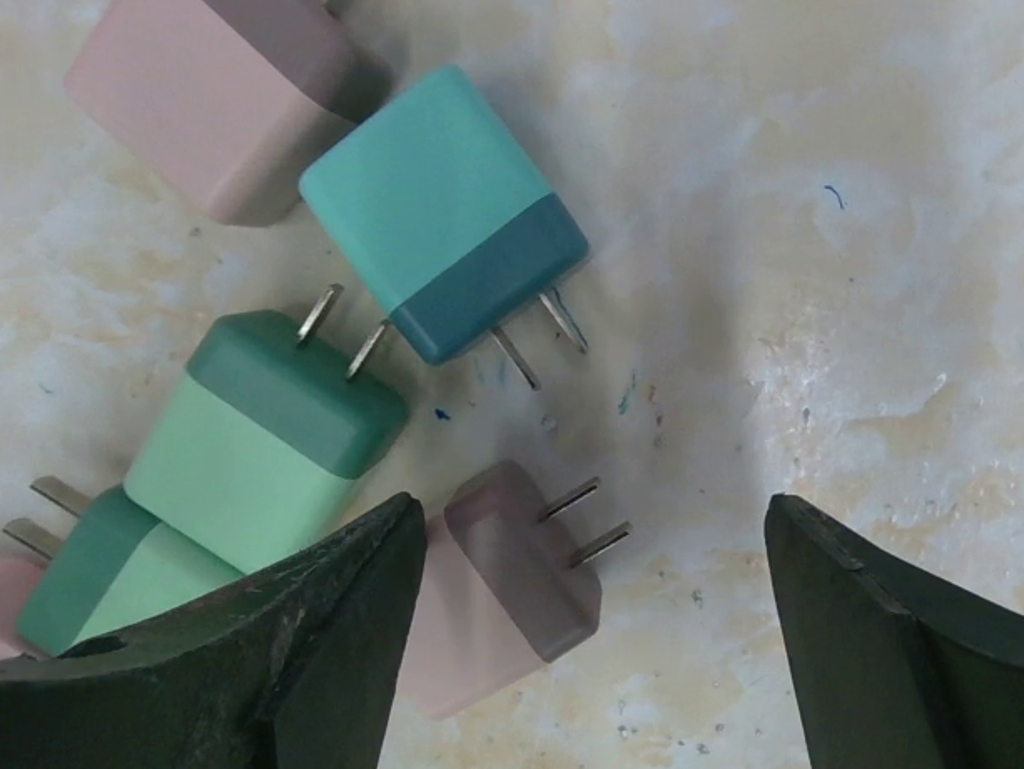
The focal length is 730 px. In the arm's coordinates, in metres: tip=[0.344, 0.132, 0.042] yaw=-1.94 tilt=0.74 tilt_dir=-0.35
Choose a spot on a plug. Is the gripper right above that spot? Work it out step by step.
Plug: pixel (428, 193)
Going straight down, the gripper lands at: (602, 478)
Offset right in the image ~ -0.032 m
Offset up in the image ~ 0.061 m
Image right, in the arm's axes = (cos(yaw), sin(yaw)) = (cos(-1.94), sin(-1.94)) = (-0.361, -0.933)
Image up, in the arm's axes = (-sin(yaw), cos(yaw)) = (0.933, -0.361)
Move = offset right * image right + offset up * image up = -0.032 * (-0.361, -0.933) + 0.061 * (0.933, -0.361) = (0.068, 0.008) m
Target = tip + move = (0.344, 0.132) + (0.068, 0.008) = (0.412, 0.140) m
Length of the move = sqrt(0.068**2 + 0.008**2) = 0.068 m
Lined up (within 0.02 m)? 0.068 >= 0.02, so no
